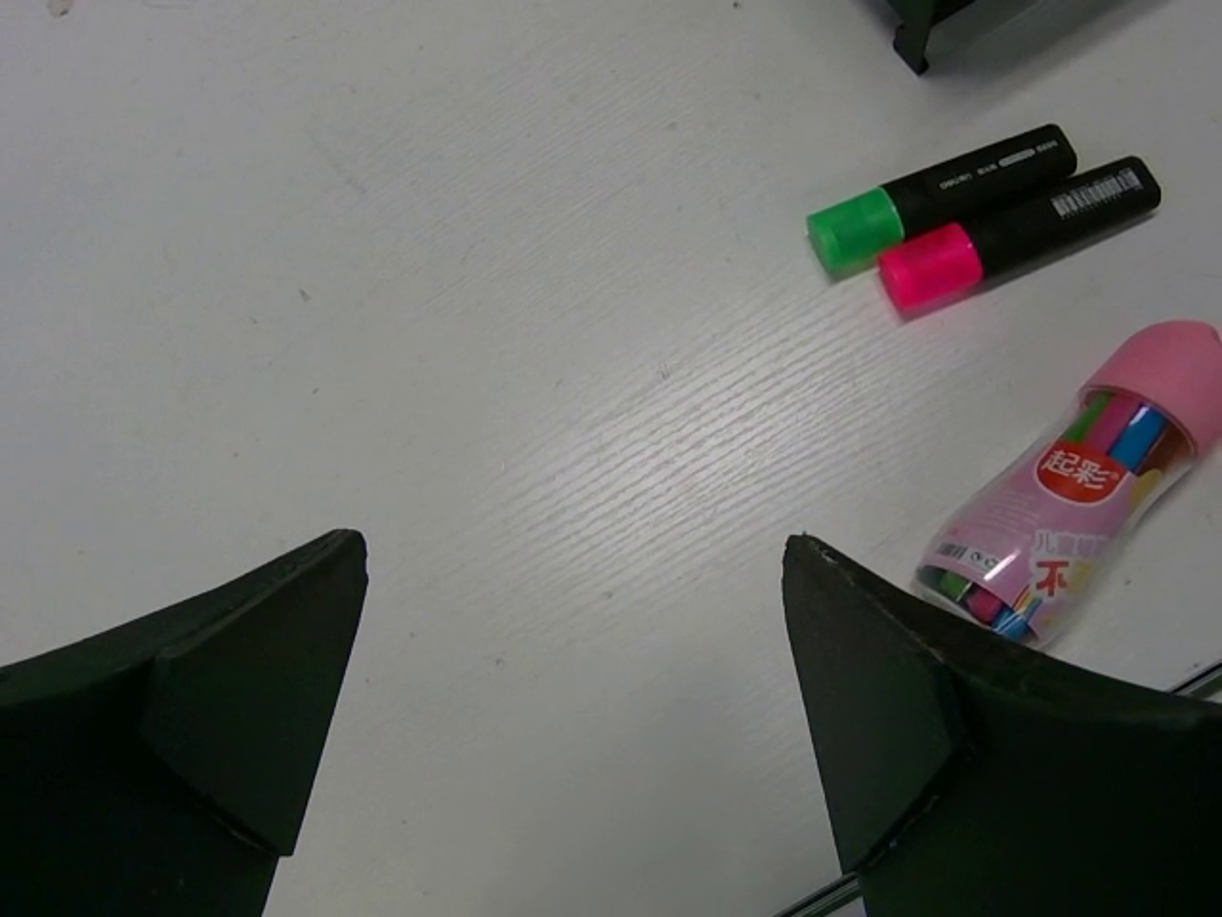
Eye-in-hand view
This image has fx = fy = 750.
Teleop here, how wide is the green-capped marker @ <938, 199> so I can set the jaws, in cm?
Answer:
Close to 2.4 cm.
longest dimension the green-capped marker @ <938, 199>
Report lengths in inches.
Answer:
Estimated 4.2 in.
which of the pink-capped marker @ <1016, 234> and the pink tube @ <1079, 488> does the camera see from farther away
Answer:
The pink-capped marker is the farther one.
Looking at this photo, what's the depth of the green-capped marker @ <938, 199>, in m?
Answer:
Looks like 0.300 m.
